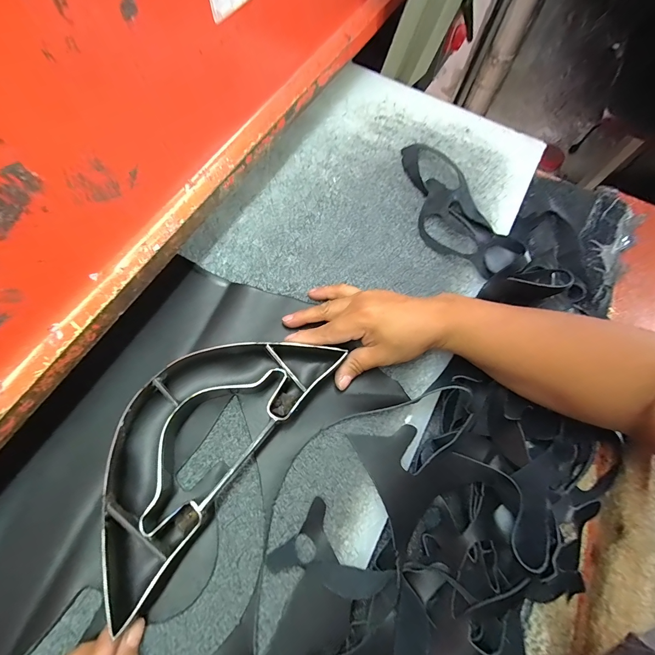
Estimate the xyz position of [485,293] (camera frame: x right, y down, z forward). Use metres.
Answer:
(0.178, -0.039, 0.377)

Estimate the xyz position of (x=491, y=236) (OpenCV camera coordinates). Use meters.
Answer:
(0.205, -0.113, 0.417)

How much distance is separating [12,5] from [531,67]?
180.9 cm

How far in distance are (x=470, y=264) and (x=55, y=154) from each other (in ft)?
1.293

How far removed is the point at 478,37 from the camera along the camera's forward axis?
1.229 meters

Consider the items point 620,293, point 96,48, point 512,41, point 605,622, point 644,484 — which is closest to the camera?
point 96,48

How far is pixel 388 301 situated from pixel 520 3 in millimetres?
1501

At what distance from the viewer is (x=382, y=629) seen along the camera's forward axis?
0.287m

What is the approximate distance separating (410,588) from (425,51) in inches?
30.64

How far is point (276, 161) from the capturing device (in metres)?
0.448

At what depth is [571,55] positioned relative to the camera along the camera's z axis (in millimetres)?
1238

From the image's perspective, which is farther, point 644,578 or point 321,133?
point 321,133

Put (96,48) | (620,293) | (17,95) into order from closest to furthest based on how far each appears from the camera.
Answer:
(17,95), (96,48), (620,293)

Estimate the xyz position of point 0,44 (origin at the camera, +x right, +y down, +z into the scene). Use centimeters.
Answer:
(-16.6, -14.4, 17.0)

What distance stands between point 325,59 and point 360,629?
0.616 m

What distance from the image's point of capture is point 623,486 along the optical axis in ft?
1.042

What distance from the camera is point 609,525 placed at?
0.308m

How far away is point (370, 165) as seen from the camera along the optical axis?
18.01 inches

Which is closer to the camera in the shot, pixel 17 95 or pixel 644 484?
pixel 17 95

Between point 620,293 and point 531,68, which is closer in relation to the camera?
point 620,293

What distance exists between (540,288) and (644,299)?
0.174 m

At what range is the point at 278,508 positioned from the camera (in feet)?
0.967

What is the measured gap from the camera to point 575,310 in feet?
1.235
